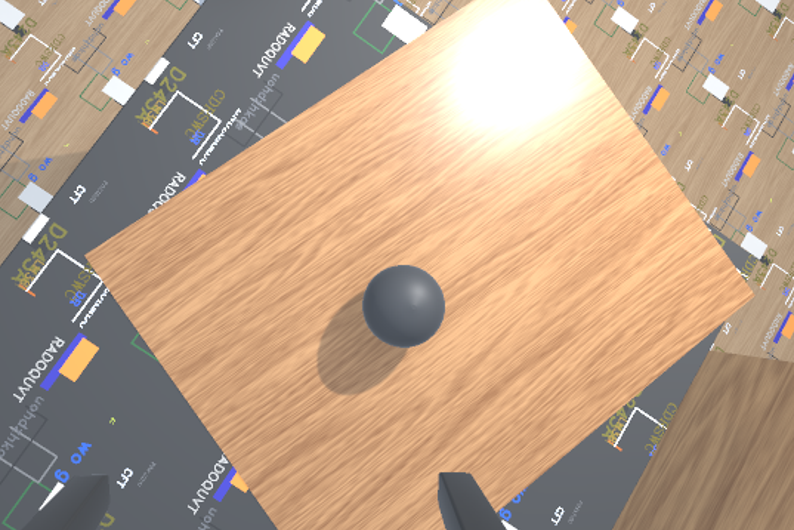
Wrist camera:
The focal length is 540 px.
The ball lies roughly 30 cm from the fingertips.
The forward offset of the spot at pixel (475, 259) from the gripper's fingertips along the tool axis is 37 cm.
The straight-line distance between the gripper tips and the spot at pixel (290, 446) is 36 cm.
In this image, the spot at pixel (475, 259) sits on the gripper's right.
The gripper's remaining advance to be level with the spot at pixel (311, 422) is 32 cm.
